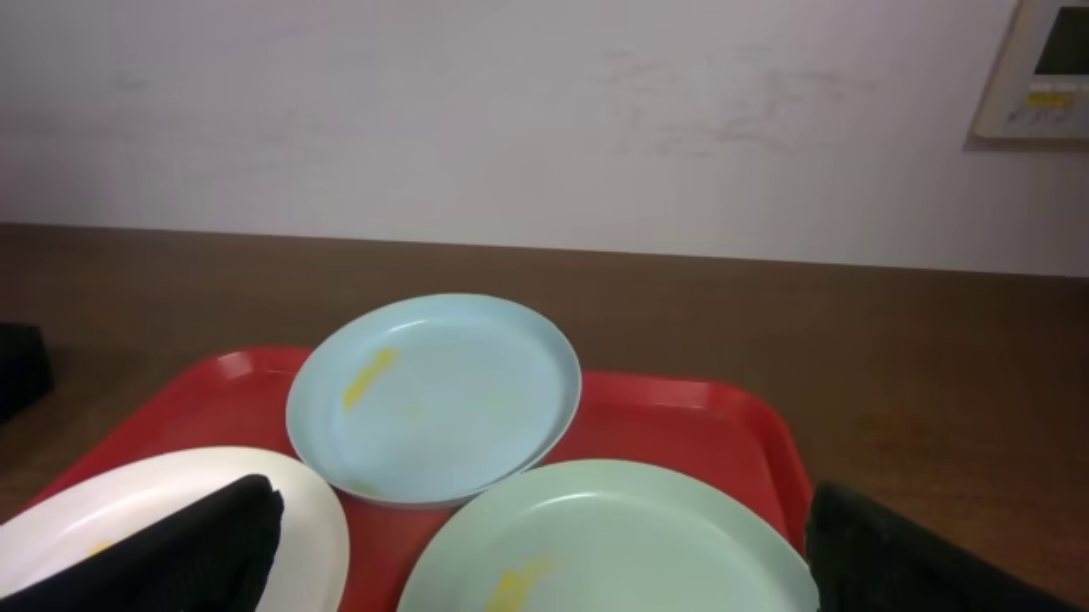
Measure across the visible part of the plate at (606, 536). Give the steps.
Real span ≈ 16.5 cm
Edges: (436, 536), (778, 536)
Span in pixels = 778 - 436 = 342 px
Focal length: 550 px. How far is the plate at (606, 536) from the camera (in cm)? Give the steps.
Distance = focal length × real span / span in pixels = 550 × 16.5 / 342 = 26.5 cm
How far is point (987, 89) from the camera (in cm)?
49.2
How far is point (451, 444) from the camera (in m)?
0.345
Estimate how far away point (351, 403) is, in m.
0.367
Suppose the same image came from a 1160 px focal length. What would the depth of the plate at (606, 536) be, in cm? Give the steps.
Distance = focal length × real span / span in pixels = 1160 × 16.5 / 342 = 56.0 cm
